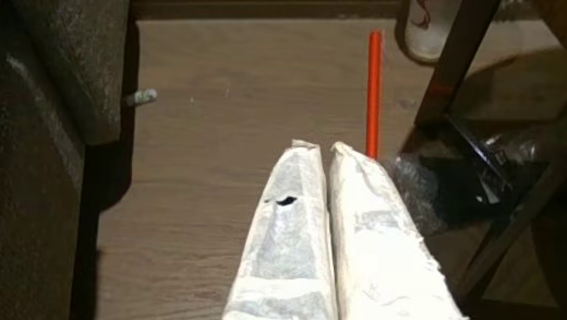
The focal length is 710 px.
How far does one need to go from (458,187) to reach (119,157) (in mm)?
402

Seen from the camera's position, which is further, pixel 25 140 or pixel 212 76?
pixel 212 76

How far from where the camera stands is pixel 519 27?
3.035ft

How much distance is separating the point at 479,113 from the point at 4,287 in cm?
61.5

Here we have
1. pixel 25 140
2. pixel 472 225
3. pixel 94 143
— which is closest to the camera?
pixel 25 140

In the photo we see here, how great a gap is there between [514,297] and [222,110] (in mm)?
403

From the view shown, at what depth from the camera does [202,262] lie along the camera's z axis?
776 mm

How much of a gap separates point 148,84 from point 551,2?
0.62m

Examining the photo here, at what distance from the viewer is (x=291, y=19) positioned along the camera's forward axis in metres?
0.94

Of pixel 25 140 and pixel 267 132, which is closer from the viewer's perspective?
pixel 25 140

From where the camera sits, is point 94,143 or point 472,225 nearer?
point 94,143

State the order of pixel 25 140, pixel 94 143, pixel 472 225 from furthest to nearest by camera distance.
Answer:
pixel 472 225 > pixel 94 143 > pixel 25 140

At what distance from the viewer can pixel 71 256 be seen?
0.63 metres

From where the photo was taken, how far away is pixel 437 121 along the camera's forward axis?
2.802ft

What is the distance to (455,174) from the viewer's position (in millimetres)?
837

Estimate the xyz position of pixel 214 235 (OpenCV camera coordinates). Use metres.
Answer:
(-0.079, 0.086, 0.793)

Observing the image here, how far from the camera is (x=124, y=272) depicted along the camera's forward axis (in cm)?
76.7

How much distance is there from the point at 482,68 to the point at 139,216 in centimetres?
46.3

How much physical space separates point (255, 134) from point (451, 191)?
0.795ft

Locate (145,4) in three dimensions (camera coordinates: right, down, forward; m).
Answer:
(-0.179, -0.198, 0.911)

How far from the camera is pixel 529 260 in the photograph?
780 millimetres

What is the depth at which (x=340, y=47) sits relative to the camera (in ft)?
3.04

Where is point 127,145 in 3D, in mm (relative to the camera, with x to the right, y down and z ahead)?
(-189, -16, 843)
